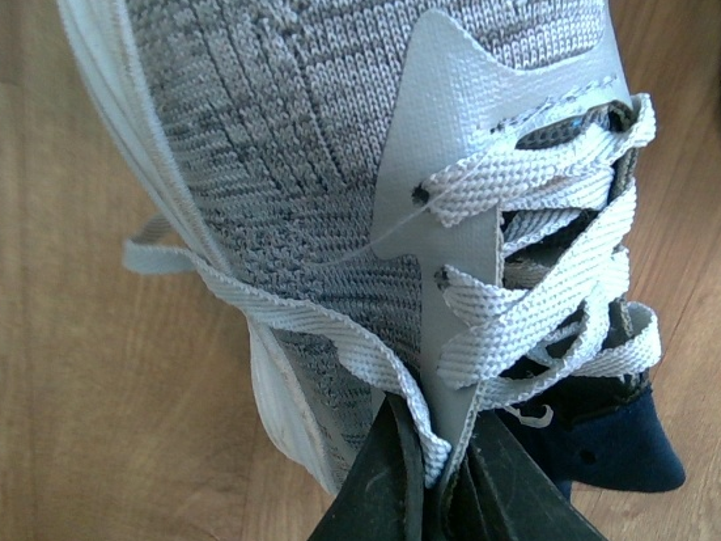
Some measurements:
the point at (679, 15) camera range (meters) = 0.24
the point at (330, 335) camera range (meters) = 0.08
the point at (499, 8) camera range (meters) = 0.07
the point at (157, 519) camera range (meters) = 0.30
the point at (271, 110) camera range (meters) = 0.07
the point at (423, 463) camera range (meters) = 0.07
